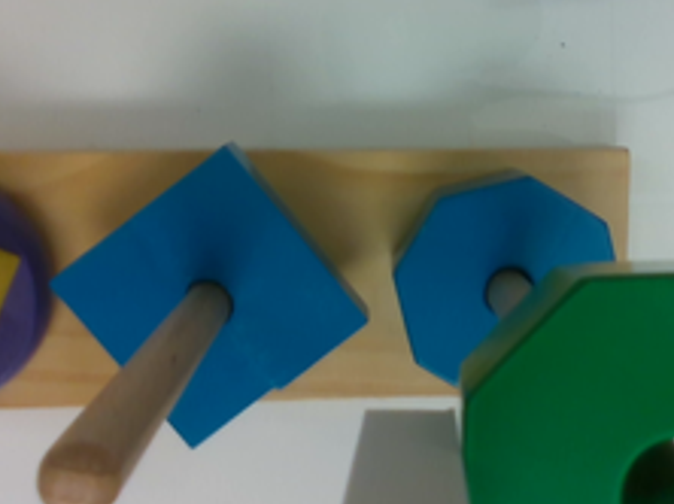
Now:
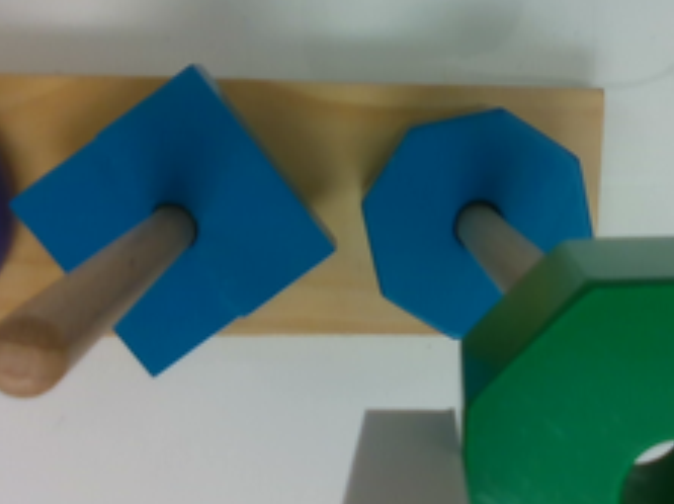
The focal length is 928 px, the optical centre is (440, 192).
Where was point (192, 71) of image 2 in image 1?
[225, 152]
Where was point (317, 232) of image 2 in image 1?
[348, 302]
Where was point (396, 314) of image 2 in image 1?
[428, 378]
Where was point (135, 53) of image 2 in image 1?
[166, 125]
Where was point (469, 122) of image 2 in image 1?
[496, 191]
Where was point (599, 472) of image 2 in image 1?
moved
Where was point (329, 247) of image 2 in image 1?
[362, 318]
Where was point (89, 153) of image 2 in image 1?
[126, 233]
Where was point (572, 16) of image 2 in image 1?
[595, 75]
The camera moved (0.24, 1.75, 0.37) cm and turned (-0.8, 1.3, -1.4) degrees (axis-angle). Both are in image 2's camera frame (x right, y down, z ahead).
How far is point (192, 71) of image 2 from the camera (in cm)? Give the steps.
Match in image 1: (225, 152)
Lens distortion: small
Corrected for the turn = (225, 152) rotated by (0.8, -1.3, 1.4) degrees = (204, 133)
Parallax in y = 133 - 71 = 62 px
Pixels from centre = 133 - 192 = -59 px
Depth = (focal length · move down - pixels from centre · move ahead) / parallax = (928 · 1.75 - (-59) · 0.37) / 62 = (1624 - (-21.83)) / 62 = 1645.83 / 62 = 26.5 cm
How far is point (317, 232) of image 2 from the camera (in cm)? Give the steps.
Match in image 1: (348, 302)
Lens distortion: small
Corrected for the turn = (348, 302) rotated by (0.8, -1.3, 1.4) degrees = (324, 287)
Parallax in y = 287 - 232 = 55 px
Pixels from centre = 287 - 192 = 95 px
Depth = (focal length · move down - pixels from centre · move ahead) / parallax = (928 · 1.75 - 95 · 0.37) / 55 = (1624 - 35.15) / 55 = 1588.85 / 55 = 28.9 cm
